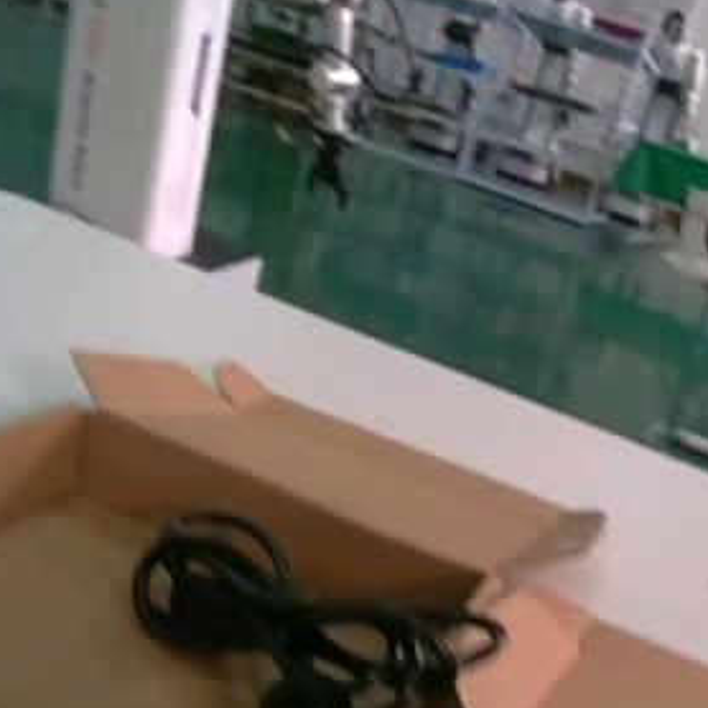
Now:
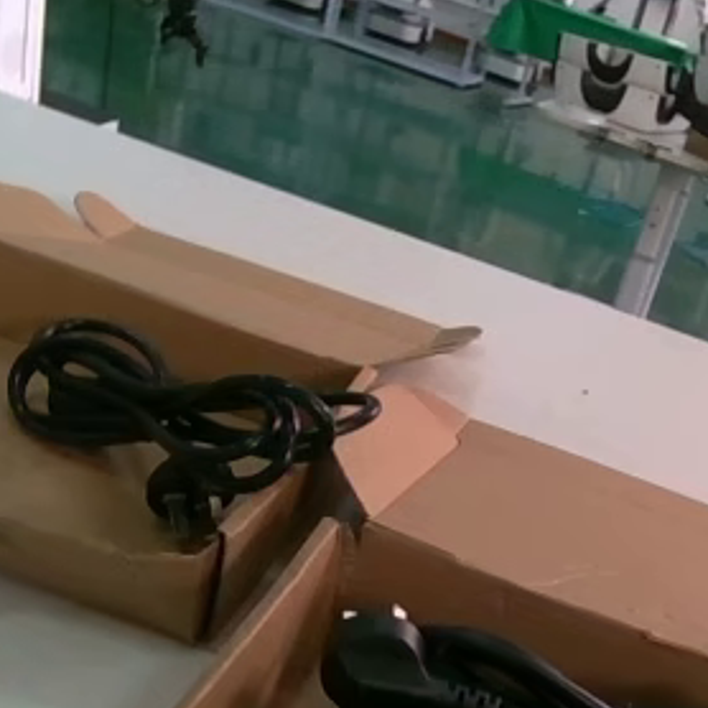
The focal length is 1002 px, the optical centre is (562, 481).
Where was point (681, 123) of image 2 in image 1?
out of view
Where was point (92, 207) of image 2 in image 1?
[230, 377]
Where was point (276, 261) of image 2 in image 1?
[403, 431]
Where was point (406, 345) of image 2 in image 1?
[527, 528]
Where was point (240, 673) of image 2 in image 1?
out of view
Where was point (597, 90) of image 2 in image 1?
out of view
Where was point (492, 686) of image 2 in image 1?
out of view
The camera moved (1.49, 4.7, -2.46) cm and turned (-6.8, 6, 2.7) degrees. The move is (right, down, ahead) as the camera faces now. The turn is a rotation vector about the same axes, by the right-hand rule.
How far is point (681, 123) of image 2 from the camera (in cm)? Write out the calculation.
Same point in image 1: out of view, so can't triangulate
Depth by eye ≈ 173.3 cm
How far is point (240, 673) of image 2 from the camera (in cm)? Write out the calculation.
Same point in image 1: out of view, so can't triangulate
Depth by eye ≈ 30.8 cm
